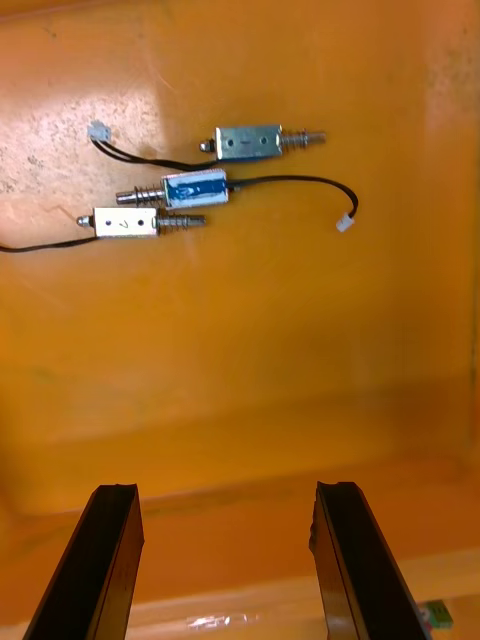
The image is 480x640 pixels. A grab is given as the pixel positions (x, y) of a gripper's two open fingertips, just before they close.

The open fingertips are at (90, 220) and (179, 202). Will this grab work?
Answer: No

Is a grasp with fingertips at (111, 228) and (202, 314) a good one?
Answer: No

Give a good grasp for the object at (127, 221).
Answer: [[108, 168], [171, 256]]

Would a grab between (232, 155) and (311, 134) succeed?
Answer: No

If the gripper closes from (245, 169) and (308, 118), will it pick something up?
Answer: No

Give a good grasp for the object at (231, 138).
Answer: [[268, 101], [271, 182]]

